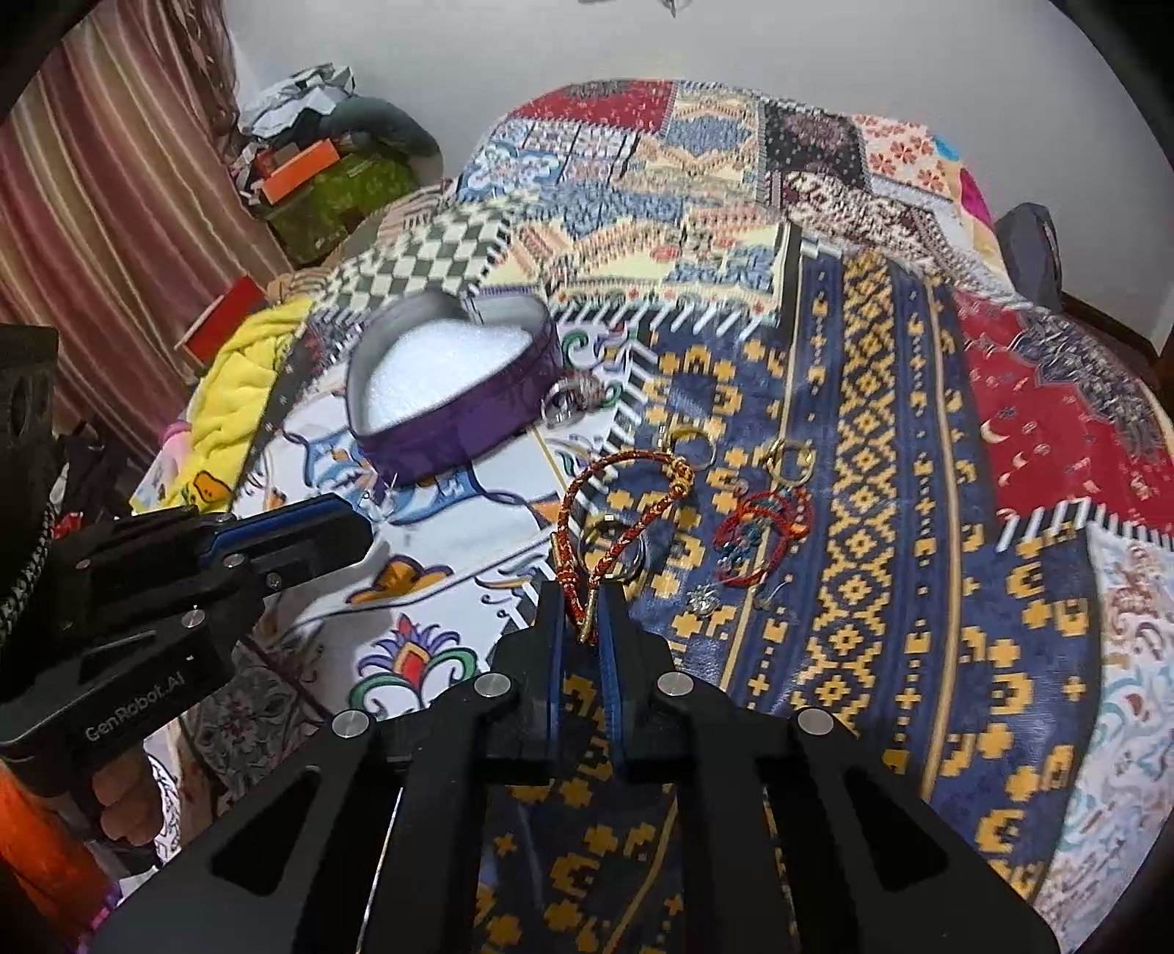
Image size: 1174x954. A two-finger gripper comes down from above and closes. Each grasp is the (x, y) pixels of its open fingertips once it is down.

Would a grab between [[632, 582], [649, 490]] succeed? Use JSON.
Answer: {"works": false, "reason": "slips"}

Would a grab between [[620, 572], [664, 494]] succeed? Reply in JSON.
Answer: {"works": false, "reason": "slips"}

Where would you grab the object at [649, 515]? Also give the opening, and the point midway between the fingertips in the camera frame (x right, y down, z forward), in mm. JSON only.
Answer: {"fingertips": [[615, 509], [678, 549]], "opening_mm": 26, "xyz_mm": [25, 14, 150]}

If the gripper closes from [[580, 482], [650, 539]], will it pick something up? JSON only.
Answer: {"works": false, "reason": "blocked"}

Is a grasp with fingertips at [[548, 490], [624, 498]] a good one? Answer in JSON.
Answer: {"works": true}

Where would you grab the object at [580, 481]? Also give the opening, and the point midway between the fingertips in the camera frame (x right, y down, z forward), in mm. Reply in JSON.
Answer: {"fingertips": [[583, 450], [628, 495]], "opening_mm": 28, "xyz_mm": [12, -5, 167]}

